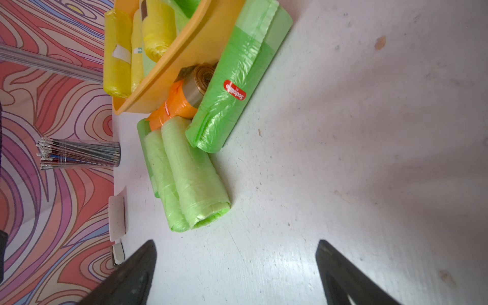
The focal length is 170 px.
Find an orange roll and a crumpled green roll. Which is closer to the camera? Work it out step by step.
Orange roll: at (171, 105), depth ~ 24.6 cm
Crumpled green roll: at (232, 87), depth ~ 16.8 cm
Comparison: 16.8 < 24.6
Closer: crumpled green roll
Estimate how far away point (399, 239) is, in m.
0.109
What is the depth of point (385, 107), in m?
0.115
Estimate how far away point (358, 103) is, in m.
0.126
